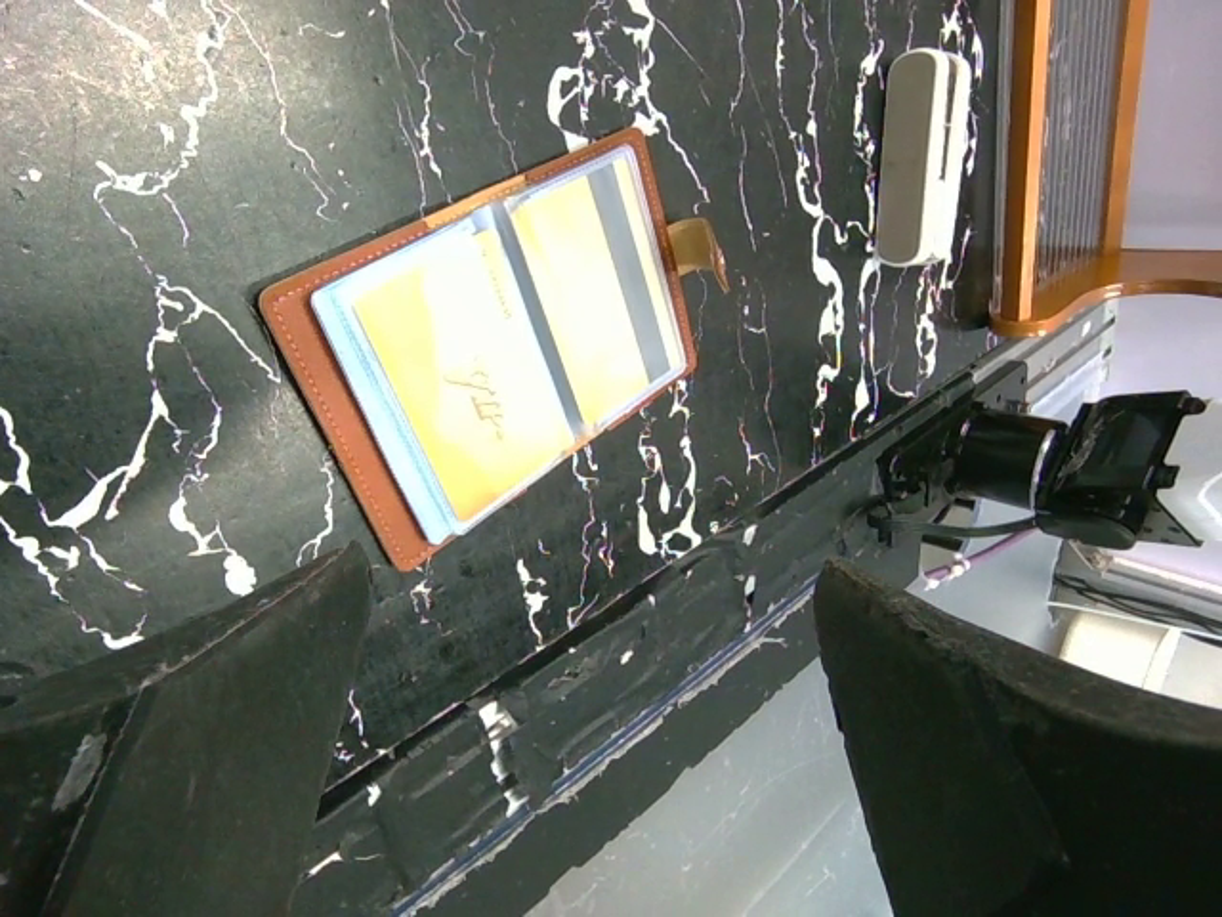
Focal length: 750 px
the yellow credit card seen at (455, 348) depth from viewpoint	0.245 meters
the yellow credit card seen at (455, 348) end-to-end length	0.087 meters
